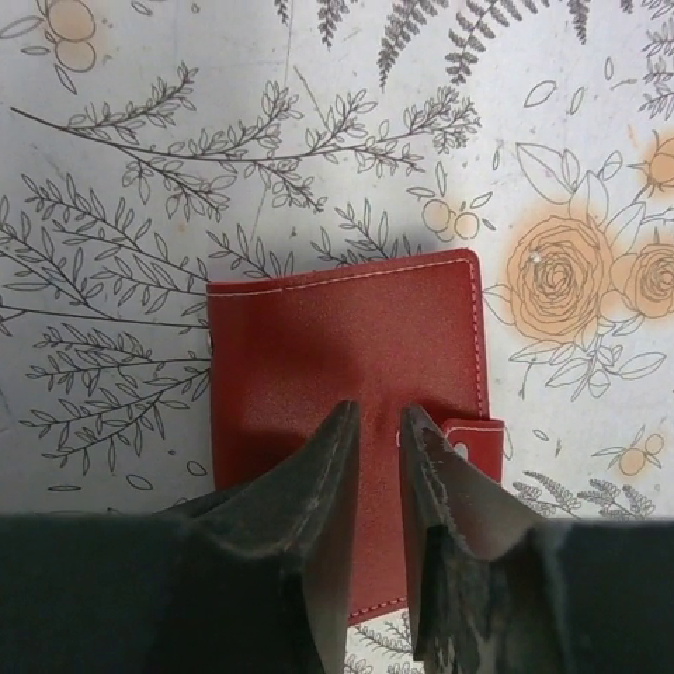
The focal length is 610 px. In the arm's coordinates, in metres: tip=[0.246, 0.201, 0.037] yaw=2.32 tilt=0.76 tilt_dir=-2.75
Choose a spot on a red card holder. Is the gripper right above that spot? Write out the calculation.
Red card holder: pixel (361, 333)
Where the gripper would land: (357, 397)
Gap right in the image ≈ 0.001 m
Gap up in the image ≈ 0.018 m
Image right, in the arm's axes = (cos(yaw), sin(yaw)) = (cos(2.32), sin(2.32)) = (-0.681, 0.732)
Image up, in the arm's axes = (-sin(yaw), cos(yaw)) = (-0.732, -0.681)
Move = gap right × image right + gap up × image up = 0.001 × (-0.681, 0.732) + 0.018 × (-0.732, -0.681) = (-0.014, -0.012) m
Target = tip + move = (0.246, 0.201) + (-0.014, -0.012) = (0.232, 0.189) m
Distance to move = √((-0.014)² + (-0.012)²) = 0.018 m
Lined up (within 0.02 m)? 0.018 < 0.02, so yes
